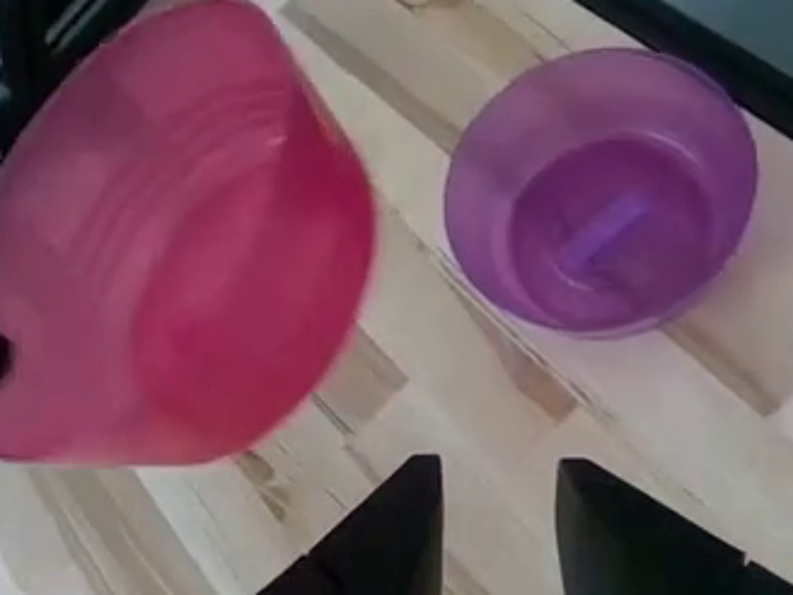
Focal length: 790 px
In image terms, is the purple bowl at (603, 168) left of the end effector? no
up or down in the cam view to aim at the purple bowl at (603, 168)
Answer in a sentence. The answer is up.
Report the distance the purple bowl at (603, 168) lies ahead of the fingertips along the gripper's heading. Answer in a sentence. It's 26.3 cm.
